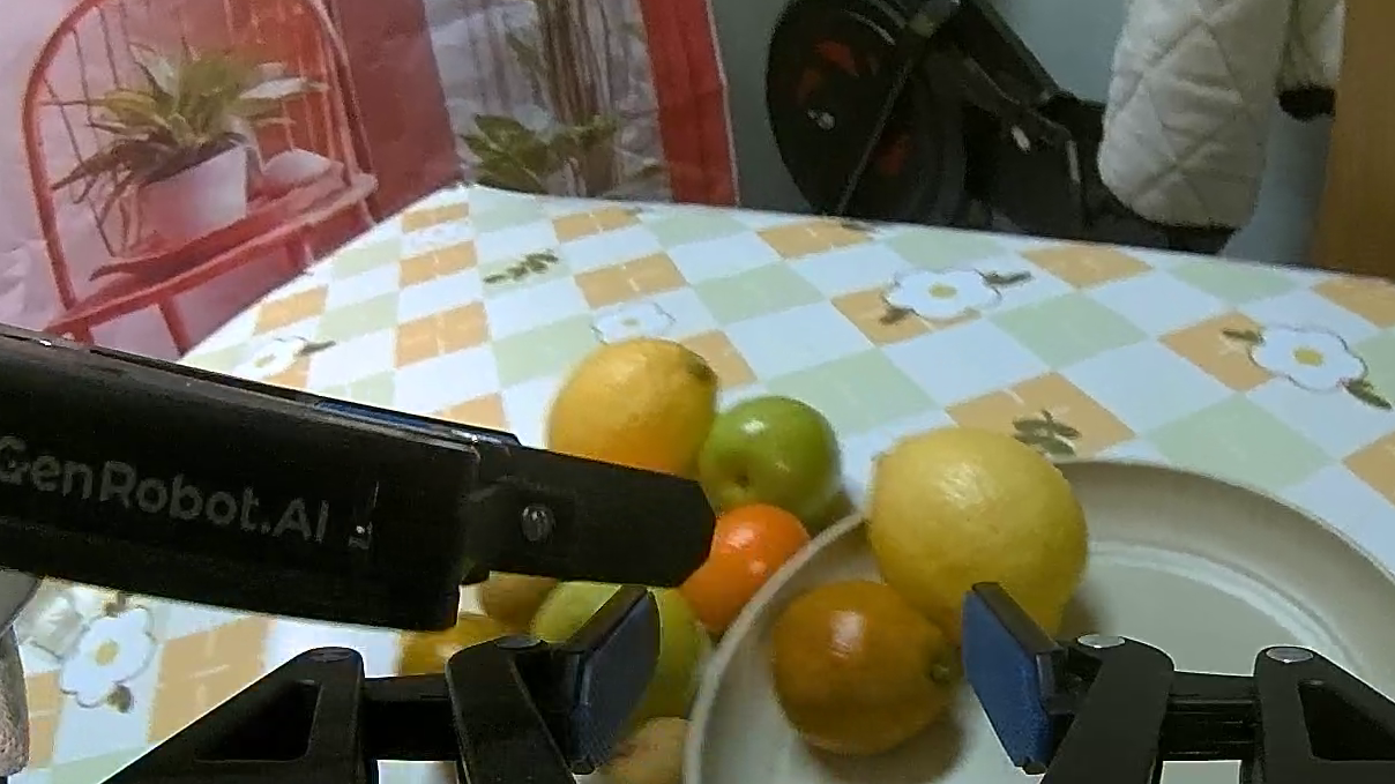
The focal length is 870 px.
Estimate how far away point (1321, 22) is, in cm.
60.4
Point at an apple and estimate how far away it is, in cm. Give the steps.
Position in the image: (769, 449)
Edge pixels: (705, 444), (839, 473)
Size in pixels = sqrt((839 - 705)**2 + (473 - 444)**2) = 137 px
Actual size ~ 4.4 cm
Distance from the camera = focal length * actual size / size in pixels = 870 * 4.4 / 137 = 27.9 cm
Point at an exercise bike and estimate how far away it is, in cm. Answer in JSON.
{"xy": [910, 105], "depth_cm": 122.6}
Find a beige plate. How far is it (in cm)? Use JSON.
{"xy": [1206, 569], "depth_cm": 24.0}
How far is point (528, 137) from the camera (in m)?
1.041
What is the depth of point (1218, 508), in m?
0.244
